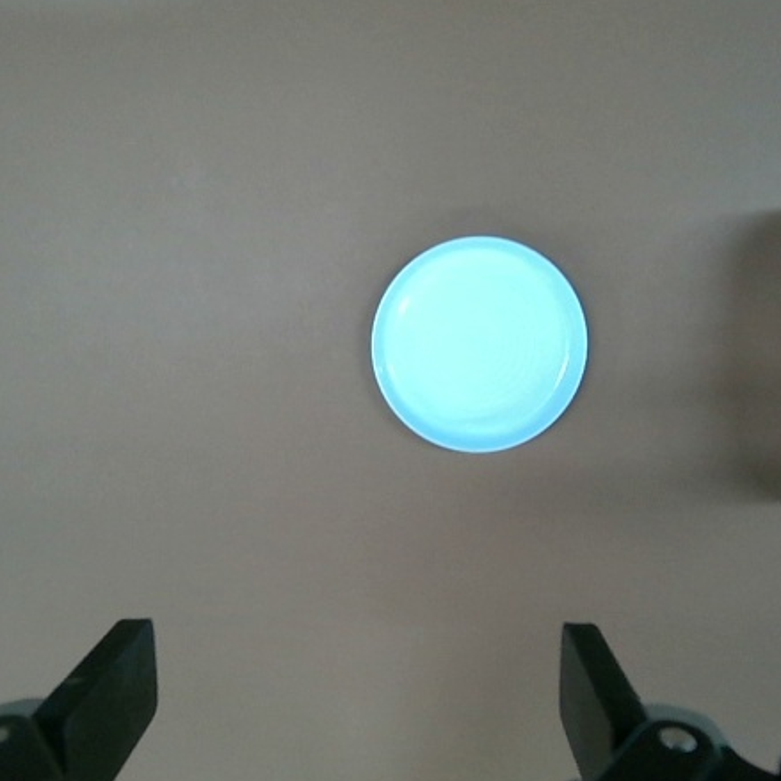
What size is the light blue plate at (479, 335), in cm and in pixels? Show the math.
Real span ≈ 18.7 cm
Edge pixels: (372, 344), (587, 344)
Span in the image = 587 - 372 = 215 px
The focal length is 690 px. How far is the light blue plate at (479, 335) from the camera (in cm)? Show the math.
Distance from the camera = focal length × real span / span in the image = 690 × 18.7 / 215 = 60.0 cm
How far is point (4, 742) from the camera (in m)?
0.103
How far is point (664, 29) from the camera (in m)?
0.579
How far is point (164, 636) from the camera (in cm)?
66.7
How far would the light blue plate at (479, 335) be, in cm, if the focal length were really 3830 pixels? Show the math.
Distance from the camera = focal length × real span / span in the image = 3830 × 18.7 / 215 = 333.1 cm
